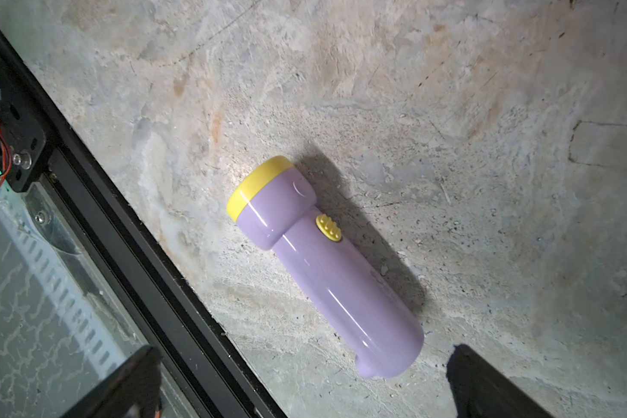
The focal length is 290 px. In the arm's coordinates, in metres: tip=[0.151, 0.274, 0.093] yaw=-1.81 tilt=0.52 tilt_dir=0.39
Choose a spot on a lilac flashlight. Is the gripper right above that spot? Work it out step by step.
Lilac flashlight: at (328, 265)
Where the gripper would land: (333, 301)
Gap right in the picture: about -0.003 m
Gap up in the picture: about 0.018 m
Picture right, in the arm's axes = (cos(yaw), sin(yaw)) = (cos(-1.81), sin(-1.81)) = (-0.237, -0.972)
Picture up, in the arm's axes = (-sin(yaw), cos(yaw)) = (0.972, -0.237)
Move = gap right * picture right + gap up * picture up = -0.003 * (-0.237, -0.972) + 0.018 * (0.972, -0.237) = (0.018, -0.001) m
Goal = tip + move = (0.151, 0.274) + (0.018, -0.001) = (0.169, 0.273) m
Distance to move = sqrt(0.018^2 + (-0.001)^2) = 0.018 m
Lined up (within 0.02 m)? 0.018 < 0.02, so yes
